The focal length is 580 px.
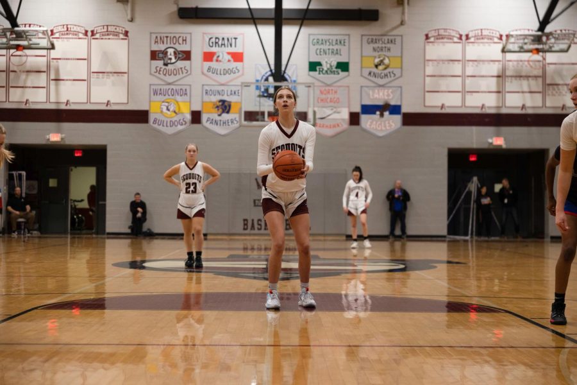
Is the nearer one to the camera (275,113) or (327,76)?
(275,113)

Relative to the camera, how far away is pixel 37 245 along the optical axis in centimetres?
1338

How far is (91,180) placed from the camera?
2230 centimetres

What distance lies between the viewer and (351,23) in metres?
19.0

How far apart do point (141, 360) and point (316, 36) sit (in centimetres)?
1693

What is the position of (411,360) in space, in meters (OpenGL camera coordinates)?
(0.67, -0.91, -3.14)

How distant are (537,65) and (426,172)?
4.96 metres

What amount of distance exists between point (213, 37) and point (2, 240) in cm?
890

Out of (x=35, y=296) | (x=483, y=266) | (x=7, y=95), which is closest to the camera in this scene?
(x=35, y=296)

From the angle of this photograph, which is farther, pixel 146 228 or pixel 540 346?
pixel 146 228

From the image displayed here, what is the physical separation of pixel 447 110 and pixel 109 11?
11424 millimetres

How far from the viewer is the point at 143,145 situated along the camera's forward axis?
61.8ft

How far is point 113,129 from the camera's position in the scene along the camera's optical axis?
61.7 feet

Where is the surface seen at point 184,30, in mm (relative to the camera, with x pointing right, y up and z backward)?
(-3400, 5283, -18859)

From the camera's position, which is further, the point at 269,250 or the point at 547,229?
the point at 547,229

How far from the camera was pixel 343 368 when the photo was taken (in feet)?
9.77

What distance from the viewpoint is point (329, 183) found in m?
18.8

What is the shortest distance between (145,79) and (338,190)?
7.22 metres

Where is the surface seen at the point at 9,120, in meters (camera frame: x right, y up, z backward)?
(-9.02, 2.31, -18.70)

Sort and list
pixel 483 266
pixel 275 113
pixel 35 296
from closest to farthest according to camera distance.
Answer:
1. pixel 35 296
2. pixel 483 266
3. pixel 275 113

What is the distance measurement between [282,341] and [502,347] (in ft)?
4.36

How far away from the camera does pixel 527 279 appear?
7.34 m

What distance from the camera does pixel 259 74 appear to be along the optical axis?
61.6ft
